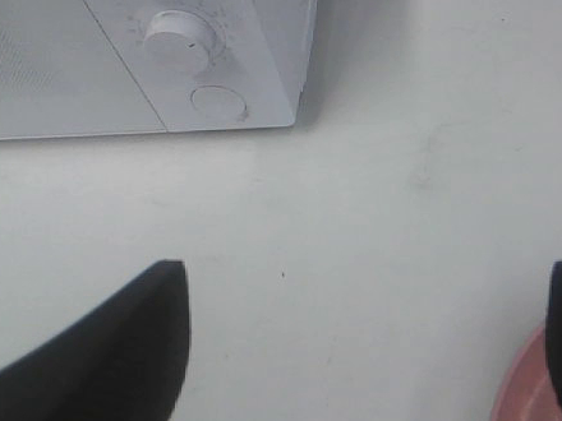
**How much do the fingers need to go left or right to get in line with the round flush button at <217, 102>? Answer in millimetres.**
left by 92 mm

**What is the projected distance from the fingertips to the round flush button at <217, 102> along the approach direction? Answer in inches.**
11.7 in

